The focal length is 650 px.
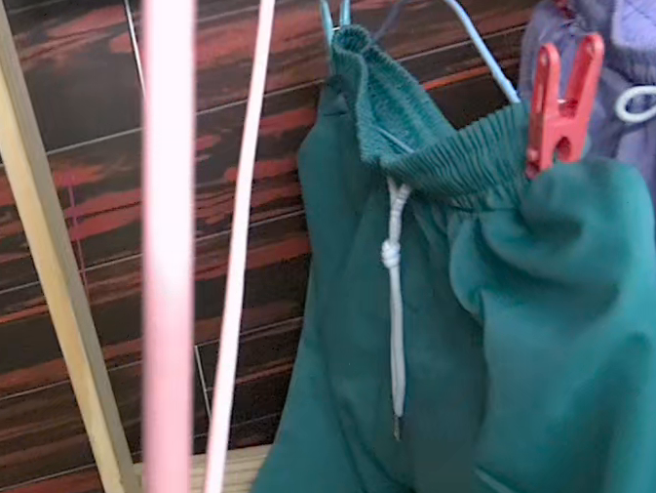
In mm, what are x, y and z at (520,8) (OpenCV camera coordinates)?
(158, -197, 664)

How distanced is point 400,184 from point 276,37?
0.234 m

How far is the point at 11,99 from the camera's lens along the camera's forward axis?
1.033 ft

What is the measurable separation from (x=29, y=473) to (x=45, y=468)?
1.9cm

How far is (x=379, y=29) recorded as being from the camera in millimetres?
616

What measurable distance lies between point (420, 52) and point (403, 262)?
0.867ft

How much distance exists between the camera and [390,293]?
17.54 inches

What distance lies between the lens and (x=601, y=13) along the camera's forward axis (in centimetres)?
51.6

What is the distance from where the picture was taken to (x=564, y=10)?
0.557 meters

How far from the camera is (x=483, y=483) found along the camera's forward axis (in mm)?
340

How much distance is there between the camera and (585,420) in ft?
0.942

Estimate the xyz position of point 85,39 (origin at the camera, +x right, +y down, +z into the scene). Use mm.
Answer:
(-200, -162, 521)

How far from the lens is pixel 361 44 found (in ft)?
1.694

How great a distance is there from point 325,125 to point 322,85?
0.276 ft

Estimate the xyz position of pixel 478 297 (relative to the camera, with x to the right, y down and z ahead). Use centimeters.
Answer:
(6.4, 2.3, 33.1)

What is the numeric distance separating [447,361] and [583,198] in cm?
16.3

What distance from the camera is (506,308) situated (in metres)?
0.310
